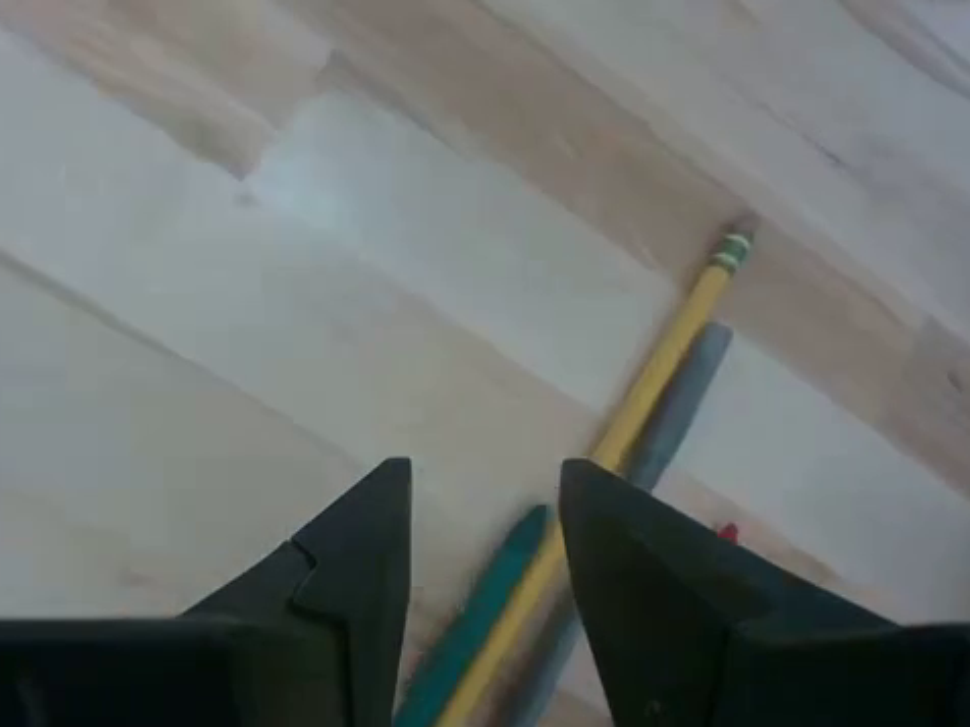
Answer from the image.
Prompt: Would the hand remain short of the yellow pencil at [667, 367] following a 0.034 m forward move along its axis? Answer in JSON.
Response: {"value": true}

Prompt: For the yellow pencil at [667, 367], what's the left/right correction for the gripper, in meters? Answer in JSON. Count right as positive.
Response: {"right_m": 0.056}

